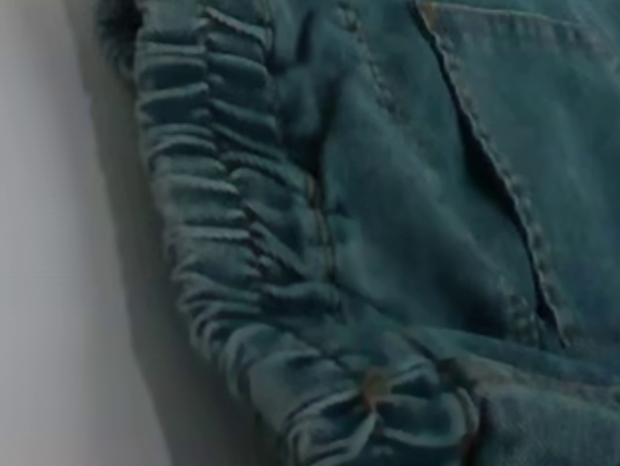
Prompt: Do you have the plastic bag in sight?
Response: No.

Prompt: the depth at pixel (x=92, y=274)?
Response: ~28.1 centimetres.

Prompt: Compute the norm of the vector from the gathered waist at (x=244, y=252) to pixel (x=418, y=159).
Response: ~9.3 centimetres.

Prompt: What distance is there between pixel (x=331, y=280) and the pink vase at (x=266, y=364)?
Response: No pink vase in this image.

